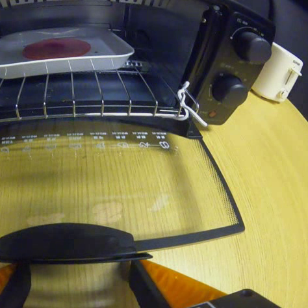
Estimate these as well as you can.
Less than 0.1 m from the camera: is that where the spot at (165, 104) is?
No

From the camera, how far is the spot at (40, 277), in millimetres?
The spot at (40, 277) sits about 112 mm away.

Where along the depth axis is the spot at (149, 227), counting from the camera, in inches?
Its depth is about 6.6 in.

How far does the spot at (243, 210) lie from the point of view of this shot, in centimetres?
It's roughly 20.9 cm from the lens.

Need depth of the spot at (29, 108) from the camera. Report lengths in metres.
Somewhere near 0.168 m.

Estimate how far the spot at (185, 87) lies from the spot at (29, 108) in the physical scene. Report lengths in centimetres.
My estimate is 15.8 cm.

